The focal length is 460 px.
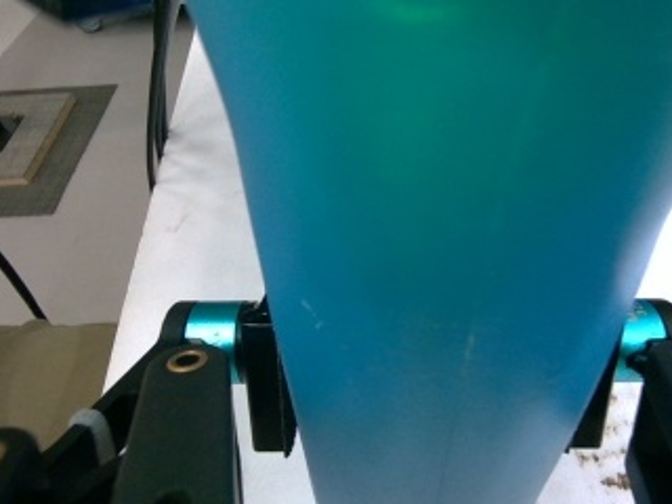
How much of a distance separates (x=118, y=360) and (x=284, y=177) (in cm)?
23.5

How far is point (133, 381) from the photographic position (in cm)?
7.7

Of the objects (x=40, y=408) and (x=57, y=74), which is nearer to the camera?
(x=40, y=408)

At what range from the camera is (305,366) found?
0.229 feet

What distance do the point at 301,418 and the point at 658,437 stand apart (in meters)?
0.06

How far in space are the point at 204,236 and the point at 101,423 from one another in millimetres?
235

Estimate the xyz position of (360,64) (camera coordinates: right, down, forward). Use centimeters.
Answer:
(0.2, -1.6, 3.9)

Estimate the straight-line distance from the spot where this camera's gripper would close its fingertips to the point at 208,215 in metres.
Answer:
0.22

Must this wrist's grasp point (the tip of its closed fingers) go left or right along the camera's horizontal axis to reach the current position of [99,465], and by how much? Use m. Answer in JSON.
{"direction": "left", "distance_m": 0.050}

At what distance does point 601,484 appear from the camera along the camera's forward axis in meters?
0.19

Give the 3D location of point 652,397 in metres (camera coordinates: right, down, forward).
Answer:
(0.048, 0.022, 0.066)

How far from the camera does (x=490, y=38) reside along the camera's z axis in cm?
3.6

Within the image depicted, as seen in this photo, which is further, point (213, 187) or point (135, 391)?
point (213, 187)

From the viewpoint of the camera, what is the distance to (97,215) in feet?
4.26

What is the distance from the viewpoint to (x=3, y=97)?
5.457 ft

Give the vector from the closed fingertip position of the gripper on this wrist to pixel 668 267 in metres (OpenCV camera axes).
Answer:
(0.178, 0.003, 0.141)

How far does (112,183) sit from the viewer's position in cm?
137.6

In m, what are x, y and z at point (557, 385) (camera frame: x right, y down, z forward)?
(0.033, 0.020, 0.066)

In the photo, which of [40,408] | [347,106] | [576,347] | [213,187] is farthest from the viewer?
[40,408]

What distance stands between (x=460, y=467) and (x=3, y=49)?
245.9 cm

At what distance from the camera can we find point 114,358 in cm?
24.8

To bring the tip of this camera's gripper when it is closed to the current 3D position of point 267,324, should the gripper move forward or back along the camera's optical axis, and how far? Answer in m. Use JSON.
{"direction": "back", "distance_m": 0.027}

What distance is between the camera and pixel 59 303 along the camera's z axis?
3.698 ft

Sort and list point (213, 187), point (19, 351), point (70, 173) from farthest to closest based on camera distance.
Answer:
point (70, 173) > point (19, 351) > point (213, 187)

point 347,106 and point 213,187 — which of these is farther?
point 213,187

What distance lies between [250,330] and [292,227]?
1.46 inches

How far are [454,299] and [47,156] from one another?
1.72m
